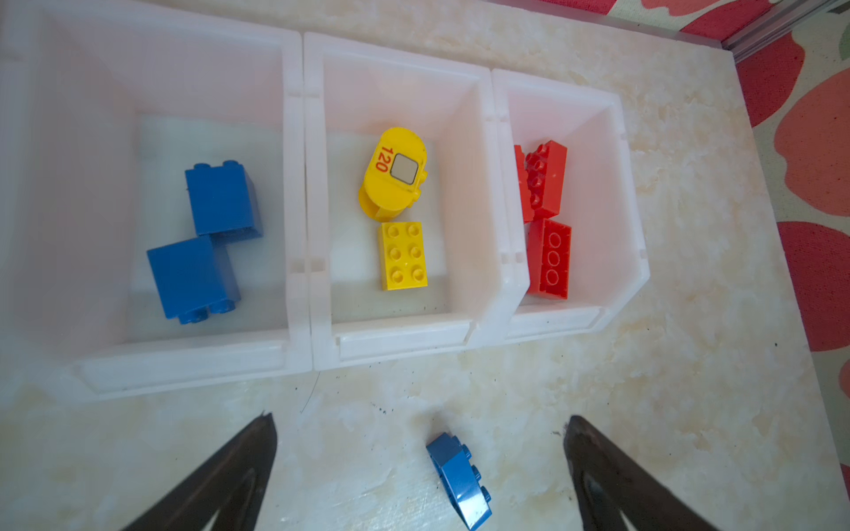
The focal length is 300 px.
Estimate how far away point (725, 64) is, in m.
0.444
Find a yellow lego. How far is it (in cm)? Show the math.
Pixel: (403, 249)
Endpoints: (401, 222), (405, 288)
Size in the image = √((405 - 401)² + (288 - 222)²) = 66 px
Actual size ≈ 4.7 cm
Depth = focal length · actual size / size in the image = 300 · 4.7 / 66 = 21.4 cm
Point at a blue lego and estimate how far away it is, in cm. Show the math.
Pixel: (450, 454)
Endpoints: (444, 488), (478, 472)
Size in the image = √((478 - 444)² + (488 - 472)²) = 38 px
Actual size ≈ 2.6 cm
Depth = focal length · actual size / size in the image = 300 · 2.6 / 38 = 20.5 cm
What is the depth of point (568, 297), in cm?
27.9
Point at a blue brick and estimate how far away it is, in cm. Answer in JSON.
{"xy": [222, 198], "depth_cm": 18.3}
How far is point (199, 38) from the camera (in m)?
0.153
